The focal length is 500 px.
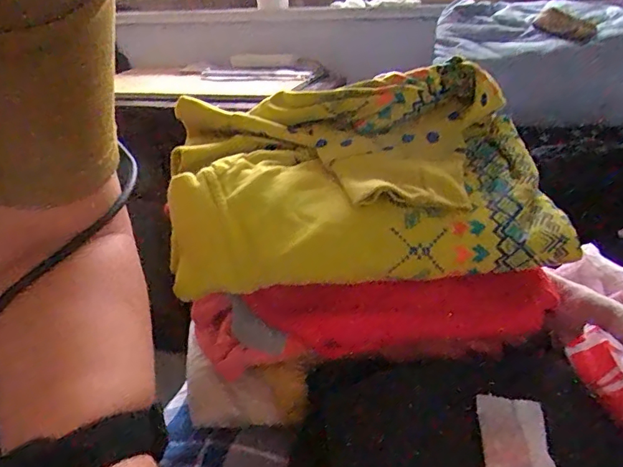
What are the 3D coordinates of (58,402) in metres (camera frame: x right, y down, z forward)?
(-0.121, 0.081, 0.237)

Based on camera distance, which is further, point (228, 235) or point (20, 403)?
point (228, 235)

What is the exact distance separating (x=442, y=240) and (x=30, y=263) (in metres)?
0.24

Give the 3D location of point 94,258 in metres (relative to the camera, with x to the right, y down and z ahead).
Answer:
(-0.120, 0.014, 0.275)

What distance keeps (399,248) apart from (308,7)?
5.144 ft

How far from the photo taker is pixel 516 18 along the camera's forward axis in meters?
1.22

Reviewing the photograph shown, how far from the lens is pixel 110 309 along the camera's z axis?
26.3cm

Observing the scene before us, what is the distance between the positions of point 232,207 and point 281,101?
0.477 feet

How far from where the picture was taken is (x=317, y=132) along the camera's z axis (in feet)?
1.35

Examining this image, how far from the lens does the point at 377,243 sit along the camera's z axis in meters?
0.33

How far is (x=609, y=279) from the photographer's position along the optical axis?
400 mm

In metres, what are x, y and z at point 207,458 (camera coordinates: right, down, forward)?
(-0.083, 0.181, 0.398)

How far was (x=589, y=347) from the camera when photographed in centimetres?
33.1

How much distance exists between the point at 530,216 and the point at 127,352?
0.28 metres

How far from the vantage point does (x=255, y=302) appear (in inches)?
14.57

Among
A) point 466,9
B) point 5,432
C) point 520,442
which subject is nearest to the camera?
point 5,432

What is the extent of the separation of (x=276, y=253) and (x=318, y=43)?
4.713ft

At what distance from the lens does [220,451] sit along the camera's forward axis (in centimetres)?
40.6

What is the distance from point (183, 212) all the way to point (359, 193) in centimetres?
12.3

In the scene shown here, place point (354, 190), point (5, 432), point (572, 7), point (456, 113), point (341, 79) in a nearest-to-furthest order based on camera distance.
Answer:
point (5, 432) < point (354, 190) < point (456, 113) < point (572, 7) < point (341, 79)

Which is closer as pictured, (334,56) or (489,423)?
(489,423)

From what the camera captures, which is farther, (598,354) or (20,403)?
(598,354)

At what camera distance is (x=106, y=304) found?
0.865 feet
